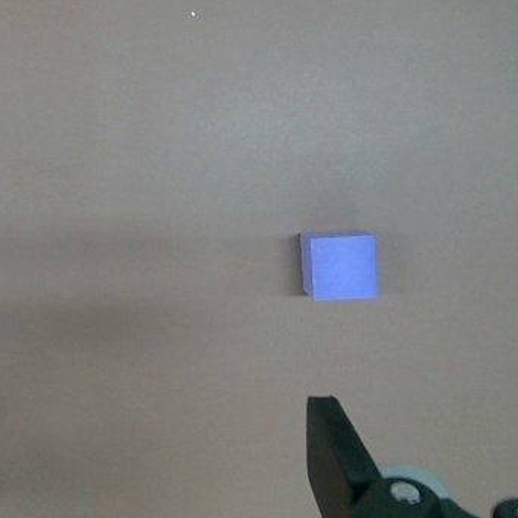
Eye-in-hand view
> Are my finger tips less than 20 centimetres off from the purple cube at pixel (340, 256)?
no
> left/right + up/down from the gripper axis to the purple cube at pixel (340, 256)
17.2 centimetres right; 4.4 centimetres down
